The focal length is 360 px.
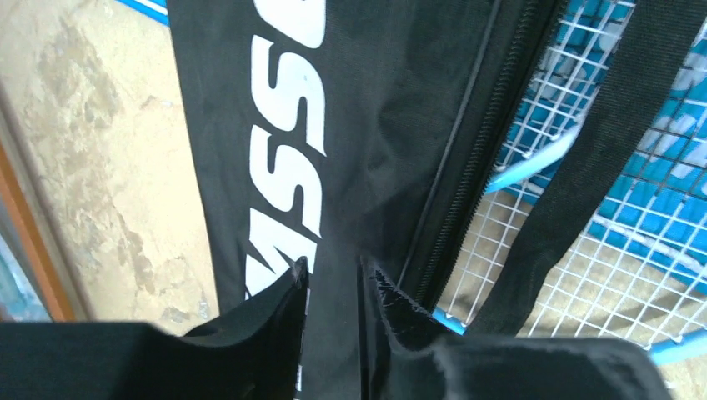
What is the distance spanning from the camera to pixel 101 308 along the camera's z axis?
35.7 centimetres

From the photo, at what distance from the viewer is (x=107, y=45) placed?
24.6 cm

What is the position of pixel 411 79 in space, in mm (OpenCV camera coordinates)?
(19, -45, 129)

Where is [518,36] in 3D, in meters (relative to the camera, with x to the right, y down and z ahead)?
(0.050, -0.052, 0.111)

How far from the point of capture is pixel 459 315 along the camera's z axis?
0.19m

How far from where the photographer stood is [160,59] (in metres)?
0.23

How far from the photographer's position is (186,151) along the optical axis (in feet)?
0.80

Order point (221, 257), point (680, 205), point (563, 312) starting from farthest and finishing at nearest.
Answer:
1. point (221, 257)
2. point (563, 312)
3. point (680, 205)

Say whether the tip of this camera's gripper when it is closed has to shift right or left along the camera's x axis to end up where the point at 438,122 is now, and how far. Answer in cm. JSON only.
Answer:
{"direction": "right", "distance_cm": 3.7}

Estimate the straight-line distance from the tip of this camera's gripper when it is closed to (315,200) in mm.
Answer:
40

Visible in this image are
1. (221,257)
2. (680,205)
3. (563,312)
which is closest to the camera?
(680,205)

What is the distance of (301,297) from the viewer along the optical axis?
115mm

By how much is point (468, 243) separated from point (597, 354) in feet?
0.49

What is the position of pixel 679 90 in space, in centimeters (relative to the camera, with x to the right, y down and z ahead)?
(11.1, -3.9, 12.2)

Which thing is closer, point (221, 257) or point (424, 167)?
point (424, 167)

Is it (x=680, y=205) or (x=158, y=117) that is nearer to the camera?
(x=680, y=205)

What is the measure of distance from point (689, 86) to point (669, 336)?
100 millimetres

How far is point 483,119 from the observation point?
0.398 ft

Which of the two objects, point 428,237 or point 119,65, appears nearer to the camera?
point 428,237

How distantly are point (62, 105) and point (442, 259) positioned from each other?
325mm

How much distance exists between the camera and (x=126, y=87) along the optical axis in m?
0.25

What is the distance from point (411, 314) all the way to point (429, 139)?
2.68 inches

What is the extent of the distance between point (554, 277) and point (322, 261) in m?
0.11

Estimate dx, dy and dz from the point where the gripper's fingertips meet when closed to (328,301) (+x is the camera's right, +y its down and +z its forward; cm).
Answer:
(-0.8, 2.5, 3.6)

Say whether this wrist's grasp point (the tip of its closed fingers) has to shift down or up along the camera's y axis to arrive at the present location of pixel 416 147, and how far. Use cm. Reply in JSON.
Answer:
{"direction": "up", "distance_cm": 4.6}

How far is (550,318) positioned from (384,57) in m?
0.14

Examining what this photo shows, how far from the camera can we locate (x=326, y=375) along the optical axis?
19.6cm
